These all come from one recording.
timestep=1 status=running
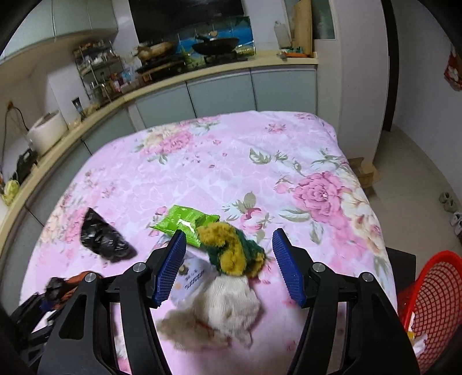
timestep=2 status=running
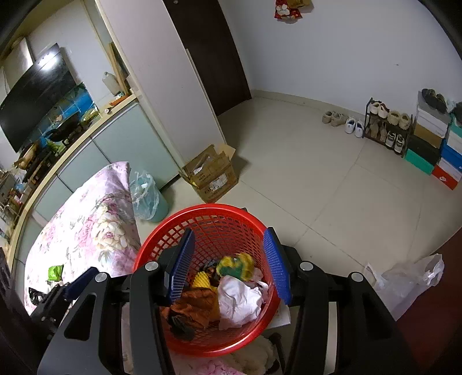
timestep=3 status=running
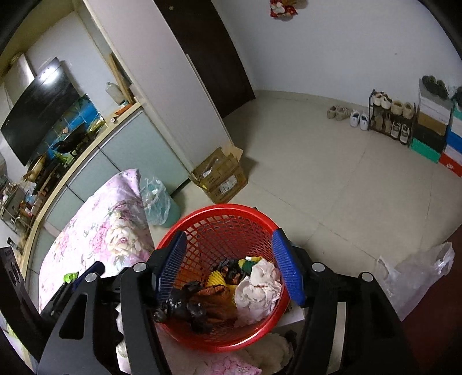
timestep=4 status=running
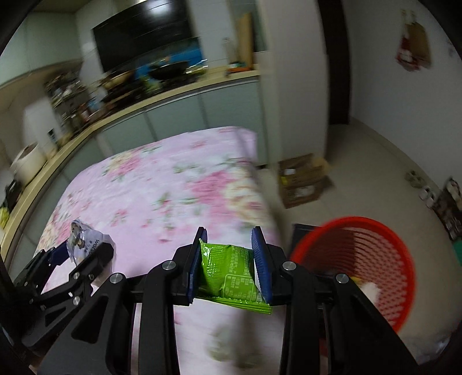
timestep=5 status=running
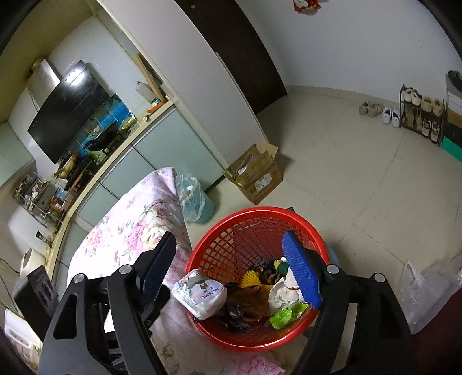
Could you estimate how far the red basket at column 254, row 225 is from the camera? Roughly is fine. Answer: 28 centimetres
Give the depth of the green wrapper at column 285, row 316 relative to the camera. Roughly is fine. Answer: 19 centimetres
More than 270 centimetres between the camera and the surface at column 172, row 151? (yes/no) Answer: No
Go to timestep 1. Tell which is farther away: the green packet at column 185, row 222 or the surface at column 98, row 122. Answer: The surface at column 98, row 122
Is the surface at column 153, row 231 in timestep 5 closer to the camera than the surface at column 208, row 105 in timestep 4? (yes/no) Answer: Yes
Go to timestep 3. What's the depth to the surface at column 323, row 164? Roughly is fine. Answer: 105 centimetres
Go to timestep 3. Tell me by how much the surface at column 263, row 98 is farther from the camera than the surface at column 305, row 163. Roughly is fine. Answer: 92 centimetres
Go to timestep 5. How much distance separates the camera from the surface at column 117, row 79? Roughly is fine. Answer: 113 centimetres
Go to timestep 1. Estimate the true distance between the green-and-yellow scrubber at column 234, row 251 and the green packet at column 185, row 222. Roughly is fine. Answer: 7 centimetres
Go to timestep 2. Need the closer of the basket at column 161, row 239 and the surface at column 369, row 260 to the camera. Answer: The basket at column 161, row 239
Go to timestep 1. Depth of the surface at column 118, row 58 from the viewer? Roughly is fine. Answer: 99 centimetres
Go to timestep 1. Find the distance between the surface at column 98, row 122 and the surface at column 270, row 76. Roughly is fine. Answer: 95 centimetres
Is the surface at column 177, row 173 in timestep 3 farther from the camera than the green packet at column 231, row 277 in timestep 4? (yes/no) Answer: Yes
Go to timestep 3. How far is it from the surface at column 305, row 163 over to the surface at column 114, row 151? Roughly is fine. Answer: 127 centimetres
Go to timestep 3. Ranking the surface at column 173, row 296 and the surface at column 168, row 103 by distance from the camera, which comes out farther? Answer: The surface at column 168, row 103
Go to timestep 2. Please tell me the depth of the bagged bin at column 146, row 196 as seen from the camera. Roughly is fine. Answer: 102 centimetres
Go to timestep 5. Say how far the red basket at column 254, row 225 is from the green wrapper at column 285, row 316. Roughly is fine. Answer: 15 centimetres
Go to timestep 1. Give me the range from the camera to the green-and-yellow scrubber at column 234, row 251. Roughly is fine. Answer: 12 centimetres
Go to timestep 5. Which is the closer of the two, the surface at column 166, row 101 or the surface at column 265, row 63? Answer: The surface at column 166, row 101
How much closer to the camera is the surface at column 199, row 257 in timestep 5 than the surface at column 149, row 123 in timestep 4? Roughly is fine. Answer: 75 centimetres
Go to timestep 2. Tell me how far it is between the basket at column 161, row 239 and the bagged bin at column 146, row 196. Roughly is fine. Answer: 87 centimetres
